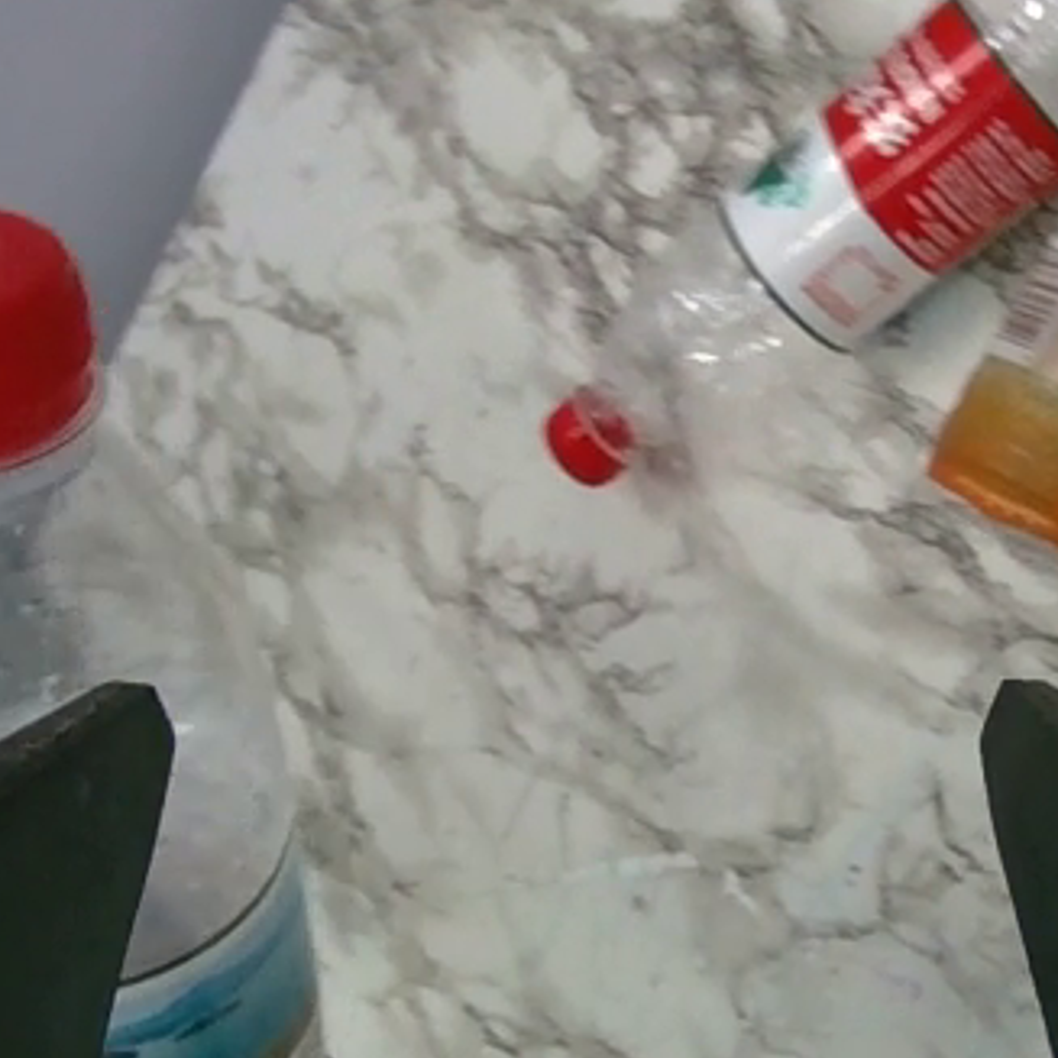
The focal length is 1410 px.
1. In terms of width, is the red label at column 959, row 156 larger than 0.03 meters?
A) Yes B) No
A) Yes
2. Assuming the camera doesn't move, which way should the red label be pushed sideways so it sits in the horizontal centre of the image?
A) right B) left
B) left
